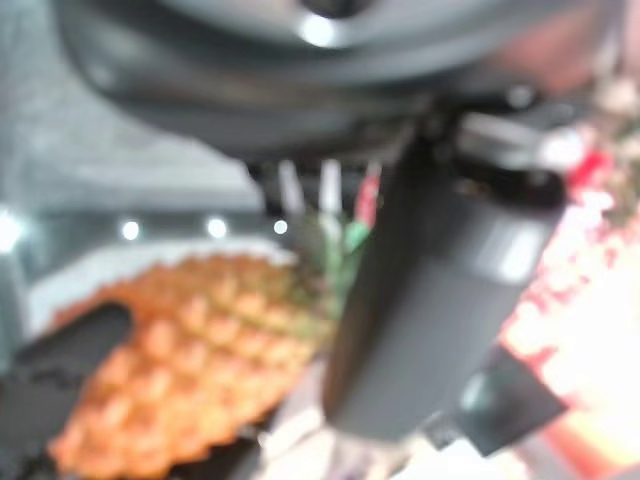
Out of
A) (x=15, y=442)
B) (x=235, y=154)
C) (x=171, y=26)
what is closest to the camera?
(x=171, y=26)

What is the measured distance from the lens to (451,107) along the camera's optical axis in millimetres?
43

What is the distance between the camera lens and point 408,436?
6.3 centimetres

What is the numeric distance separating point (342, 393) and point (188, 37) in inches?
2.61

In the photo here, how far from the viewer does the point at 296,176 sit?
0.512ft

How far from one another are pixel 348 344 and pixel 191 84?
5.3 centimetres

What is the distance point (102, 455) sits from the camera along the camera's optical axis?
0.370ft

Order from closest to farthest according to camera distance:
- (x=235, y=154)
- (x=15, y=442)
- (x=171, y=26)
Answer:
1. (x=171, y=26)
2. (x=235, y=154)
3. (x=15, y=442)

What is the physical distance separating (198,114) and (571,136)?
0.186 feet

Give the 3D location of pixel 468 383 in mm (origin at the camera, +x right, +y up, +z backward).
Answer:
(24, -23, -54)

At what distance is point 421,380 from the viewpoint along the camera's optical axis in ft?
0.176

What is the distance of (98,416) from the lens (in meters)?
0.108

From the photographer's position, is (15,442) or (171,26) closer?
(171,26)

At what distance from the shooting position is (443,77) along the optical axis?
38mm

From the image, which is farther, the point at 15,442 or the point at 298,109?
the point at 15,442

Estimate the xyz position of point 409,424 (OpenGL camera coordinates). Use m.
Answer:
(0.015, -0.034, -0.060)

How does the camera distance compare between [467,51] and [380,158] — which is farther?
[380,158]

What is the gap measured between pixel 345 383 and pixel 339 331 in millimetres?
11

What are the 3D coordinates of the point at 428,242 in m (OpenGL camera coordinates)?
(0.014, 0.001, -0.045)

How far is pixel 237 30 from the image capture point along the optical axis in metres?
0.034

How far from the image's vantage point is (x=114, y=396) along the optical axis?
11.1 cm

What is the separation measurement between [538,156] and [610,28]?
1.5cm
